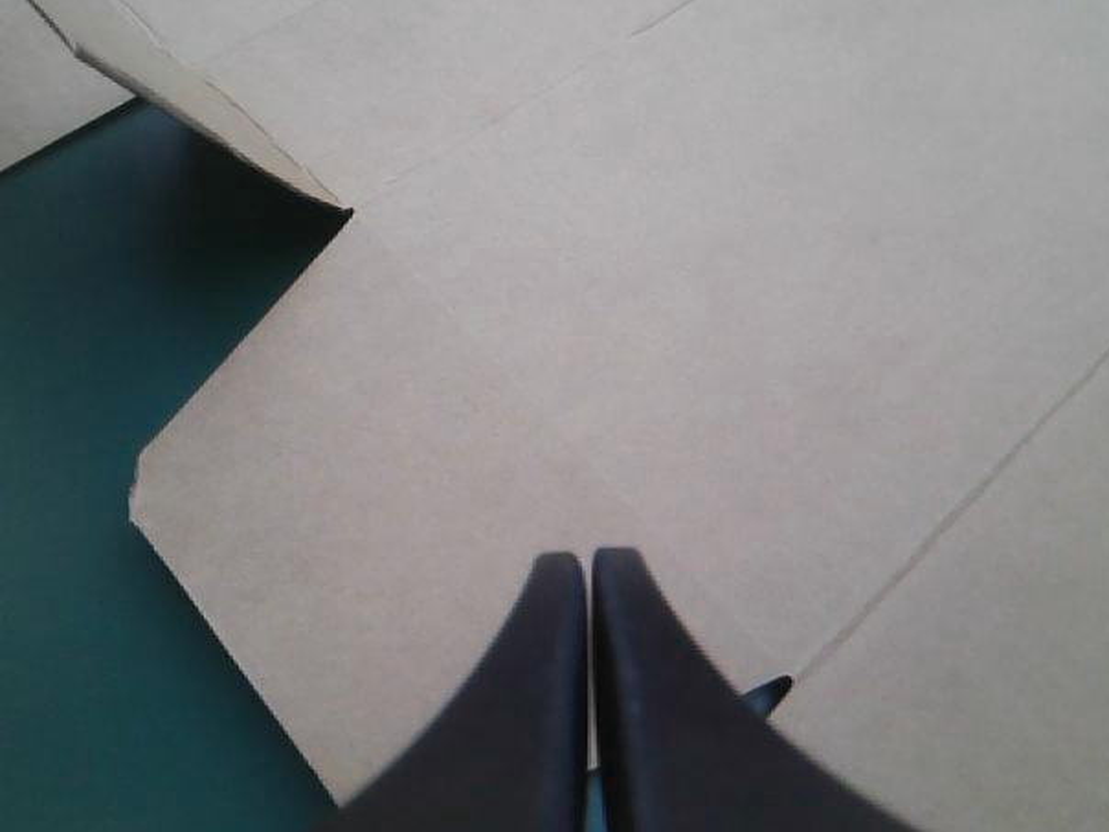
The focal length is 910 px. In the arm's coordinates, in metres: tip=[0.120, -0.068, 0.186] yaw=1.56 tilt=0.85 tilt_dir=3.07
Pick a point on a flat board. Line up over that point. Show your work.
Flat board: at (735, 314)
Spot straight below the gripper: (563, 730)
Offset right in the image ≈ 0.056 m
Offset up in the image ≈ 0.120 m
Image right, in the arm's axes = (cos(yaw), sin(yaw)) = (cos(1.56), sin(1.56)) = (0.011, 1.000)
Image up, in the arm's axes = (-sin(yaw), cos(yaw)) = (-1.000, 0.011)
Move = offset right * image right + offset up * image up = 0.056 * (0.011, 1.000) + 0.120 * (-1.000, 0.011) = (-0.119, 0.057) m
New position = tip + move = (0.120, -0.068) + (-0.119, 0.057) = (0.001, -0.011) m
Length of the move = sqrt((-0.119)^2 + 0.057^2) = 0.132 m
Lined up to begin with (within 0.02 m)? 0.132 >= 0.02, so no
